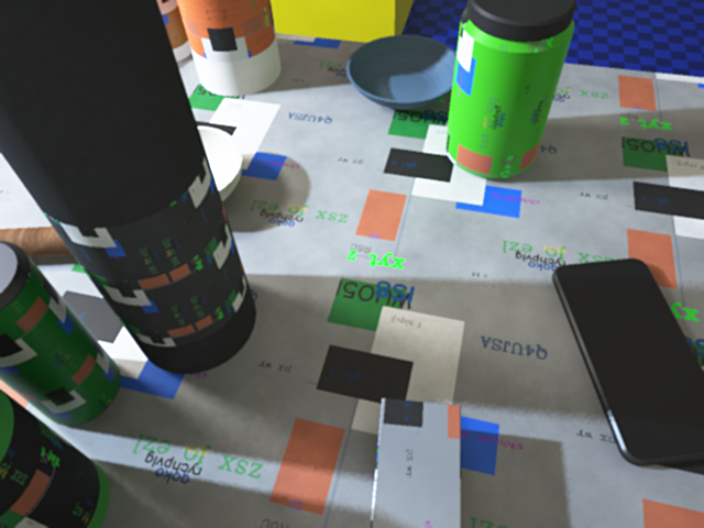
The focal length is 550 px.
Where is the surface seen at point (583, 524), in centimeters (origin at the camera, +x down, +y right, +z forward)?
(15.0, 13.3, 31.9)

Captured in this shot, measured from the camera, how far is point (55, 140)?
8.69 inches

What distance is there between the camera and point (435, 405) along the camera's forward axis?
0.327m

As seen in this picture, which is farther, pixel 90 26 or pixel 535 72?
pixel 535 72

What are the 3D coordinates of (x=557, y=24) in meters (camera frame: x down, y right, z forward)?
(-0.163, 0.140, 0.378)

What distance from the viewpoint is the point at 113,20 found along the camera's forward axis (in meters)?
0.209

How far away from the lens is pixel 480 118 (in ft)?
1.442

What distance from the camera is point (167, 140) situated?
0.251 metres

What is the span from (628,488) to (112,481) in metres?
0.313

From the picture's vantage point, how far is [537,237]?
17.66 inches

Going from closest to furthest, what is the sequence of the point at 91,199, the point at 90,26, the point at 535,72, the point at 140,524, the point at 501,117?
the point at 90,26
the point at 91,199
the point at 140,524
the point at 535,72
the point at 501,117

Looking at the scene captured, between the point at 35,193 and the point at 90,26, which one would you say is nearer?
the point at 90,26

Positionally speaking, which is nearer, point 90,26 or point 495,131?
point 90,26

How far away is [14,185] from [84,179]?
334 millimetres

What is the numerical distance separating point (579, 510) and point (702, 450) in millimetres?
85

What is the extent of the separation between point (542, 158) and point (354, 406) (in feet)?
0.950

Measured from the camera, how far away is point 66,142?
0.730ft

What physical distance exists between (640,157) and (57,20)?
0.474 m

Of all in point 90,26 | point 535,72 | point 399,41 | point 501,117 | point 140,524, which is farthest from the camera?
point 399,41

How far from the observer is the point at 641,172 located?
488mm

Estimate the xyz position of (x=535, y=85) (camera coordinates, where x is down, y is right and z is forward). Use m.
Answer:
(-0.132, 0.135, 0.409)

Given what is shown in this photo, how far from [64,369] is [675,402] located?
1.228 feet

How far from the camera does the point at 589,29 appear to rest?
1813 mm
